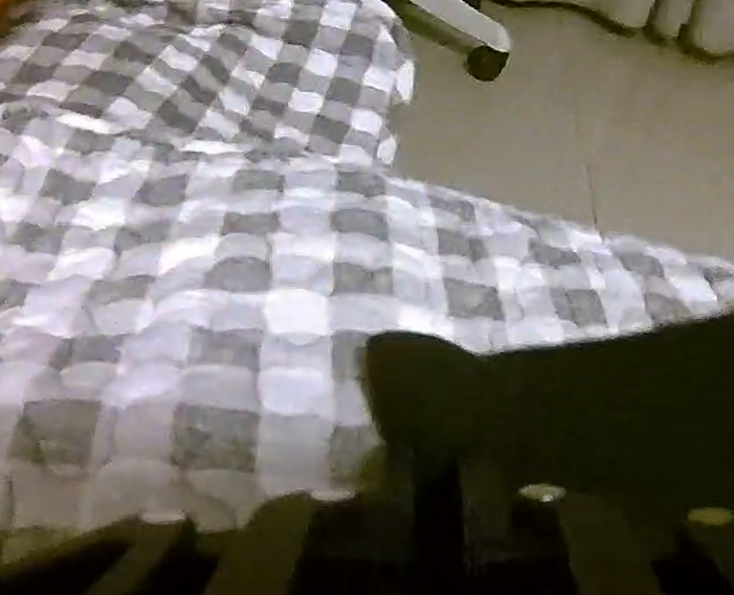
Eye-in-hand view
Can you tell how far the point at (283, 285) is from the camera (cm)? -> 20.6cm
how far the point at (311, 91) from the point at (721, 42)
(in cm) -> 143.8cm
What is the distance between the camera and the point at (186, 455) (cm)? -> 15.5cm
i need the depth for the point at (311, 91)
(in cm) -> 39.0cm
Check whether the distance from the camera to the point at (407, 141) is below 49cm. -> No
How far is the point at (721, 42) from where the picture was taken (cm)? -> 150.7cm
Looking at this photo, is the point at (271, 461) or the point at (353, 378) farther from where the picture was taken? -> The point at (353, 378)
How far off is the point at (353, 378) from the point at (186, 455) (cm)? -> 4.6cm
